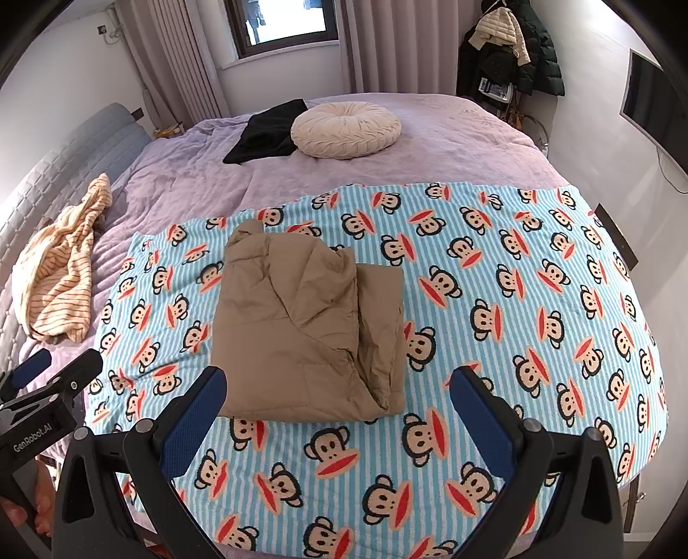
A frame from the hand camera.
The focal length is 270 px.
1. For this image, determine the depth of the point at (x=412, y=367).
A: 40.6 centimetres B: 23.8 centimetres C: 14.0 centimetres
A
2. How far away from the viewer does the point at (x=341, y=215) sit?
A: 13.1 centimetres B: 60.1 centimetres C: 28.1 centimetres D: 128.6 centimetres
B
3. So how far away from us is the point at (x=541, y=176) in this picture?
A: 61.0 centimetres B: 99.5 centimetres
A
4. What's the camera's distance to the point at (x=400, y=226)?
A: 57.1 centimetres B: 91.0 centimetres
A
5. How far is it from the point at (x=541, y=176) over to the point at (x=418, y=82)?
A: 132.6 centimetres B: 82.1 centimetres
A
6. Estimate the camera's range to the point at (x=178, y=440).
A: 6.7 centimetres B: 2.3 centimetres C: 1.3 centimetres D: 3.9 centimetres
A
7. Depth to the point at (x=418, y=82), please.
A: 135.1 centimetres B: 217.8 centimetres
A
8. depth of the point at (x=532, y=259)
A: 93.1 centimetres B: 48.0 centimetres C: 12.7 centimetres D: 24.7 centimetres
B
